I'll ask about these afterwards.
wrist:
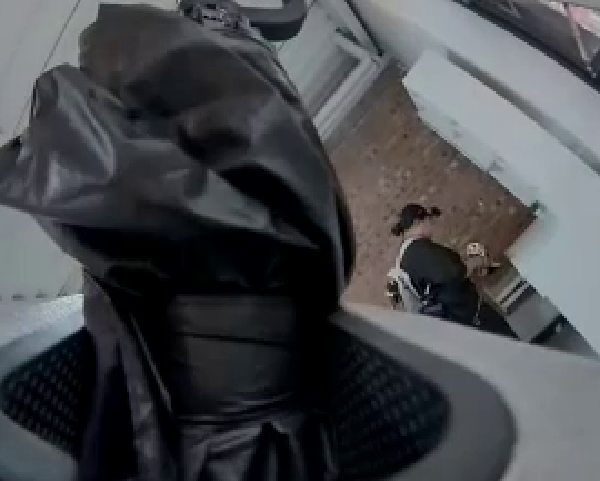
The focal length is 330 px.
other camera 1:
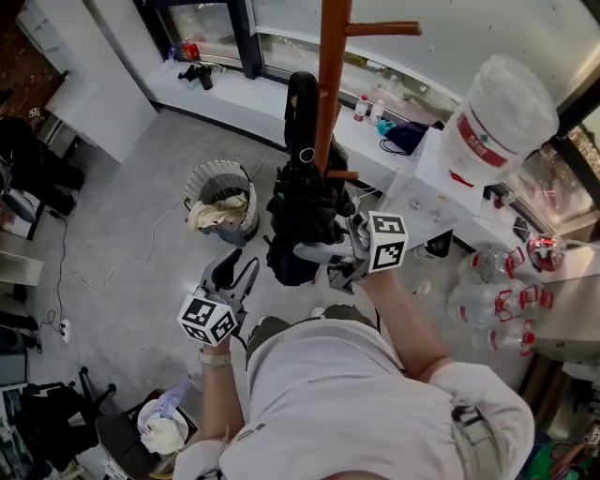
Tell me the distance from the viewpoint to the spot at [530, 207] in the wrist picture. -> ~2.48 metres
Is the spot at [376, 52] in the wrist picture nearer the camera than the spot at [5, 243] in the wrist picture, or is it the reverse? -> the spot at [5, 243] in the wrist picture
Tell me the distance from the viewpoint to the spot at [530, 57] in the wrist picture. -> ~1.47 metres
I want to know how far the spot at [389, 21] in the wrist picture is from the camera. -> ~1.93 metres
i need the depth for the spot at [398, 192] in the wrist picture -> ~2.92 metres
